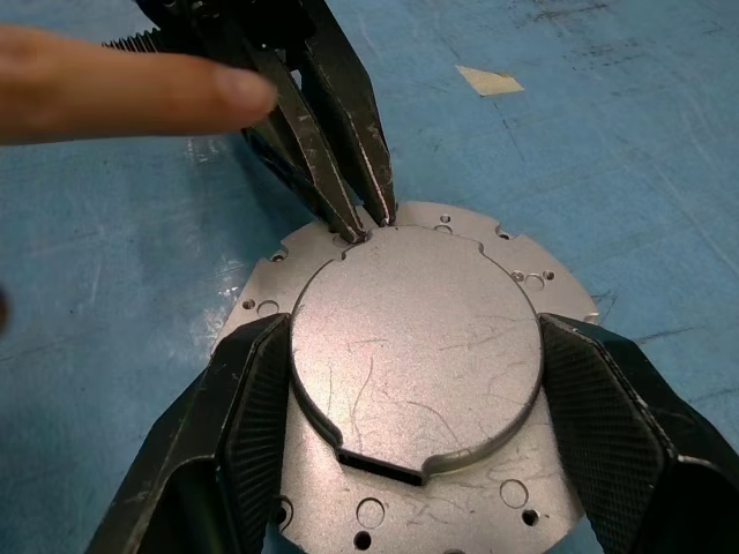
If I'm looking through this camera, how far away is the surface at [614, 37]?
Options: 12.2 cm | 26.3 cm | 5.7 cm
26.3 cm
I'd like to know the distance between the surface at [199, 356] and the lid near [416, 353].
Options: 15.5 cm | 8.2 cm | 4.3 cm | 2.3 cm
8.2 cm
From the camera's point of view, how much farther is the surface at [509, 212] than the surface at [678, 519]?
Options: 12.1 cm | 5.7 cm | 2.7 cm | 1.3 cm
12.1 cm
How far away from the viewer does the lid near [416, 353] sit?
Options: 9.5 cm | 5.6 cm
9.5 cm
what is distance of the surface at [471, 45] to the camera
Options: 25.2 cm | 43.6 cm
25.2 cm
